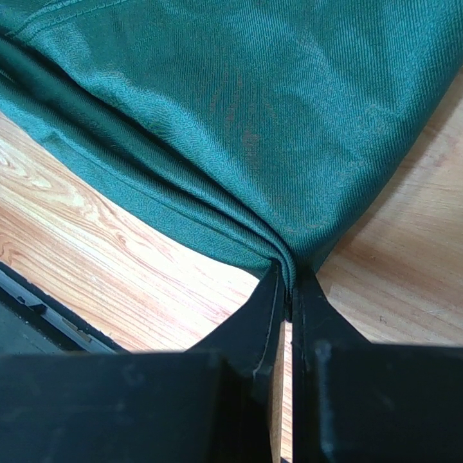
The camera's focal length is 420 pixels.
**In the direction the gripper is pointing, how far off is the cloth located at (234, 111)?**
Around 35 mm forward.

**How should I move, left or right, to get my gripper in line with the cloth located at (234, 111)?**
Confirmed: left.

